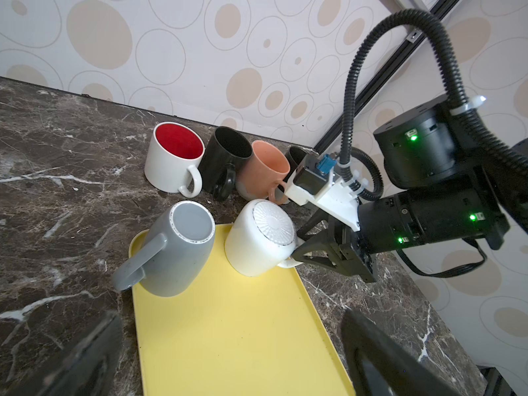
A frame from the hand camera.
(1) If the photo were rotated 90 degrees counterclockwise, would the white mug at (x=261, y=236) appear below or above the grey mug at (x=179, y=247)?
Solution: above
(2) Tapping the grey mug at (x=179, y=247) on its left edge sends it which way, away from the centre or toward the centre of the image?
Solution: toward the centre
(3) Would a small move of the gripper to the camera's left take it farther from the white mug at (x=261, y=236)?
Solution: yes
